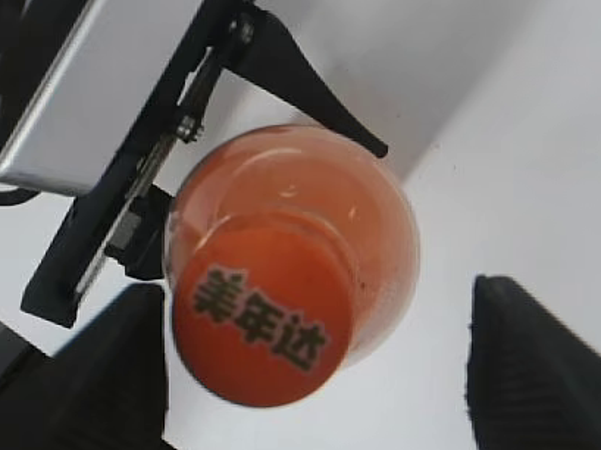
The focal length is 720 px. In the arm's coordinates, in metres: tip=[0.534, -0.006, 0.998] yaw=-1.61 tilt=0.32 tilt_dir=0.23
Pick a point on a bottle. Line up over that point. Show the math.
Bottle: at (293, 240)
Spot straight below the gripper: (321, 336)
Offset right in the image ≈ -0.004 m
Offset up in the image ≈ 0.018 m
Image right, in the arm's axes = (cos(yaw), sin(yaw)) = (cos(-1.61), sin(-1.61)) = (-0.039, -0.999)
Image up, in the arm's axes = (-sin(yaw), cos(yaw)) = (0.999, -0.039)
Move = offset right × image right + offset up × image up = -0.004 × (-0.039, -0.999) + 0.018 × (0.999, -0.039) = (0.018, 0.003) m
New position = tip + move = (0.534, -0.006) + (0.018, 0.003) = (0.552, -0.003) m
Distance to move = √(0.018² + 0.003²) = 0.018 m
Already lined up (within 0.02 m)? 0.018 < 0.02, so yes
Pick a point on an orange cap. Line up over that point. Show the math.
Orange cap: at (260, 311)
Spot straight below the gripper: (321, 336)
Offset right in the image ≈ -0.008 m
Offset up in the image ≈ 0.008 m
Image right, in the arm's axes = (cos(yaw), sin(yaw)) = (cos(-1.61), sin(-1.61)) = (-0.039, -0.999)
Image up, in the arm's axes = (-sin(yaw), cos(yaw)) = (0.999, -0.039)
Move = offset right × image right + offset up × image up = -0.008 × (-0.039, -0.999) + 0.008 × (0.999, -0.039) = (0.008, 0.008) m
New position = tip + move = (0.534, -0.006) + (0.008, 0.008) = (0.542, 0.002) m
Distance to move = √(0.008² + 0.008²) = 0.011 m
Already lined up (within 0.02 m)? 0.011 < 0.02, so yes
